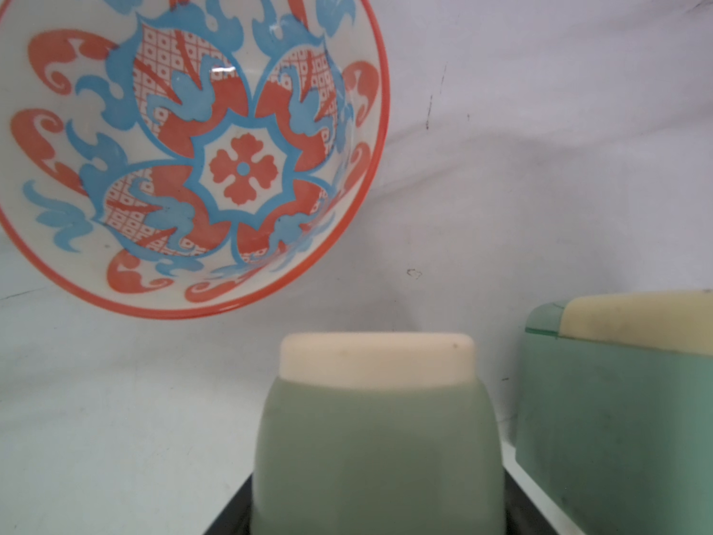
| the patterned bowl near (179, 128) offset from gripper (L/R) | Left: 7.6 cm |
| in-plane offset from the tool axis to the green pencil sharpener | Right: 6.4 cm; up: 3.1 cm |
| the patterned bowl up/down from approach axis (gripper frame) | Up: 8.3 cm |
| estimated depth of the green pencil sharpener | 7.0 cm |
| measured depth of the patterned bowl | 13.1 cm |
